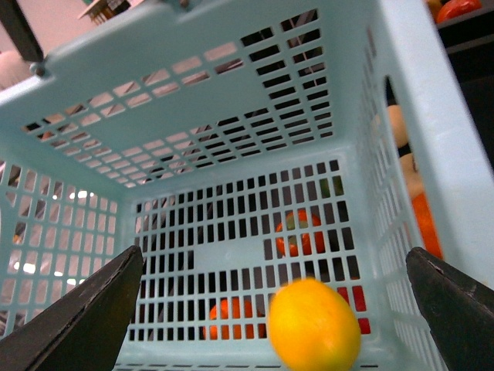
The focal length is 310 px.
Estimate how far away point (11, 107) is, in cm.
27.1
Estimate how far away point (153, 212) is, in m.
0.412
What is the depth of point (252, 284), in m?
0.332
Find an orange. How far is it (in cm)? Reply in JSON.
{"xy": [312, 325], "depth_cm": 23.1}
